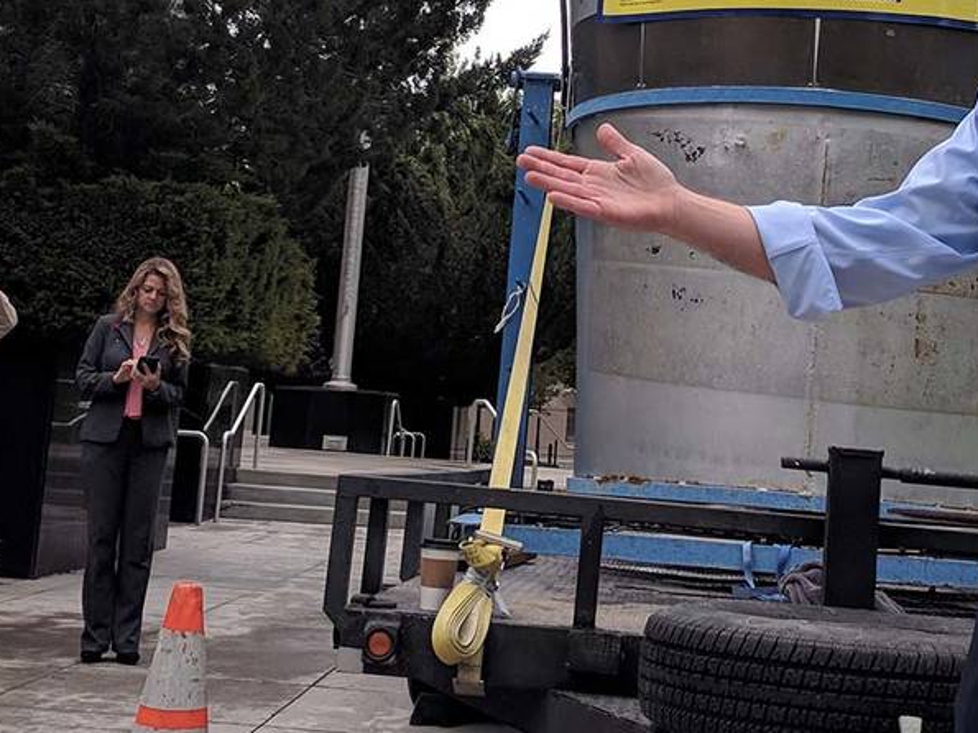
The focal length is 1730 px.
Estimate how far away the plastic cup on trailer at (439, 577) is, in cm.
476.2
